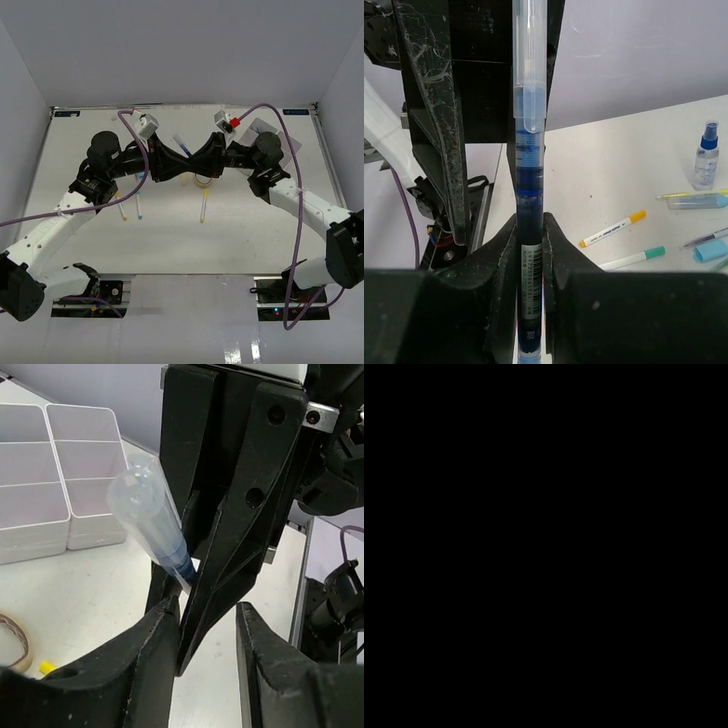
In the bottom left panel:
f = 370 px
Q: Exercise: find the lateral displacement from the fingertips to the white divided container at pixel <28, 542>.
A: Measured sideways from the fingers, the position of the white divided container at pixel <28, 542> is 239 mm to the left.
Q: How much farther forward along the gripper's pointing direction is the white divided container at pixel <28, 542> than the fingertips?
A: Along where the gripper points, the separation between its tips and the white divided container at pixel <28, 542> is 232 mm.
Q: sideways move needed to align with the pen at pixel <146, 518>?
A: The lateral move that lines the hand up with the pen at pixel <146, 518> is 11 mm to the left.
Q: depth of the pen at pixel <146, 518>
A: The estimated depth of the pen at pixel <146, 518> from the camera is 81 mm.
